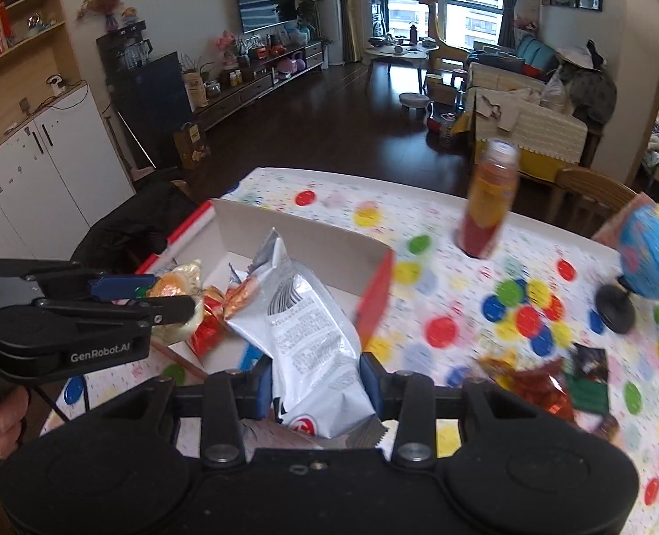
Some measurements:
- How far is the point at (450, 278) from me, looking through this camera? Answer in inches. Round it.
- It's 18 inches away.
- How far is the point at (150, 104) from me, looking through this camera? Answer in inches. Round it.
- It's 69 inches away.
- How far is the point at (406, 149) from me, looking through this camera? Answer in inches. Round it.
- It's 87 inches away.
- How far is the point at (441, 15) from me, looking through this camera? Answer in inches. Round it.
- It's 131 inches away.
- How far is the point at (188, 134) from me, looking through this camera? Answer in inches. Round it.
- It's 80 inches away.
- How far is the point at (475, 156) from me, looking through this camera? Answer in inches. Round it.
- It's 70 inches away.
